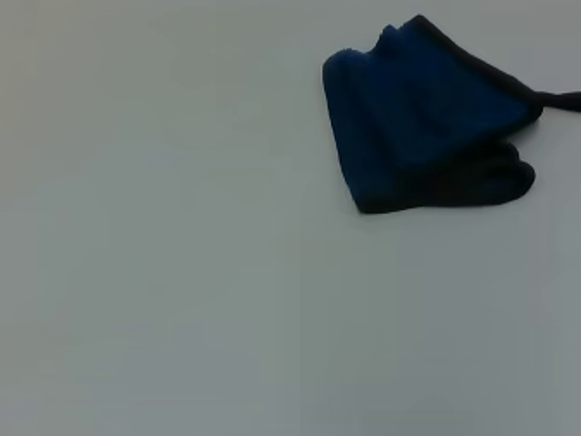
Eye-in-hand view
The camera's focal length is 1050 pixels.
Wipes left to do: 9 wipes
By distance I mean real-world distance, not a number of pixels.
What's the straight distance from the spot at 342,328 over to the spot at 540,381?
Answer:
The distance is about 10.2 centimeters.
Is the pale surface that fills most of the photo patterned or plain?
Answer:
Plain, with no clear pattern
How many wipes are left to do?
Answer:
9 wipes
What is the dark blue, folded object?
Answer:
It looks like a piece of cloth, such as a rag.
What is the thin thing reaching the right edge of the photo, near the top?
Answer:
It looks like a narrow black strap or loop.
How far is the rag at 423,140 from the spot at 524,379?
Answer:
It comes to 15.4 centimeters.
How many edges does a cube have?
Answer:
Twelve edges
